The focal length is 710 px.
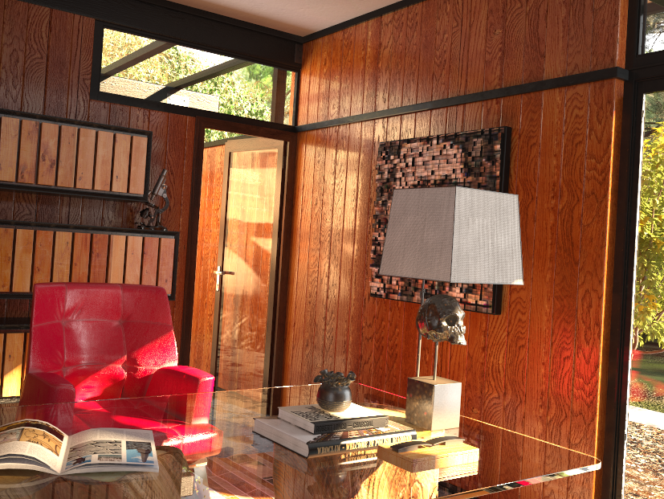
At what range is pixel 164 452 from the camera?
1.78 metres

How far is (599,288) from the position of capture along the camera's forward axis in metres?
2.91

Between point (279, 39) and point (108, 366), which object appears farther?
point (279, 39)

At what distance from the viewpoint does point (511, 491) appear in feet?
10.6

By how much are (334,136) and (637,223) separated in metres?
2.09

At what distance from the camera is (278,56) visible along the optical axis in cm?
469

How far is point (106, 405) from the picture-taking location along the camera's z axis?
2223 mm

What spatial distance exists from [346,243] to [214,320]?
1.47 meters

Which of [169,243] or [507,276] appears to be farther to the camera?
[169,243]

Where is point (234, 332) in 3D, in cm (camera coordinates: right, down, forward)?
(-70, 59, 512)

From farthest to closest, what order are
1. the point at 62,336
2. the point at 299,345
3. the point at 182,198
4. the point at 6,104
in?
the point at 299,345
the point at 182,198
the point at 6,104
the point at 62,336

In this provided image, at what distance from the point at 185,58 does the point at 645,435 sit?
10.6 feet

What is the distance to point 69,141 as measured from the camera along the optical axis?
11.9 feet

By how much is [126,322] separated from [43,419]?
1049 mm

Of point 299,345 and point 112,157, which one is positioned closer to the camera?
point 112,157

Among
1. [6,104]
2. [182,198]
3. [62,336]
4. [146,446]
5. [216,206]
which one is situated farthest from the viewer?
[216,206]

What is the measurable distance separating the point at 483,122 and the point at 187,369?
182 centimetres

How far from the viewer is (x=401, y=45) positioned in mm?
3976

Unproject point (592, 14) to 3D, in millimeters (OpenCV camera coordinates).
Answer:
(1101, -993, 2989)

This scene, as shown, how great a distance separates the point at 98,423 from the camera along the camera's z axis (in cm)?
201

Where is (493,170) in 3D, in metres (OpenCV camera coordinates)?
(0.75, -0.37, 3.30)

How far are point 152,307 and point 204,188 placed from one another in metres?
2.99

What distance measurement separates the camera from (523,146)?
3251mm
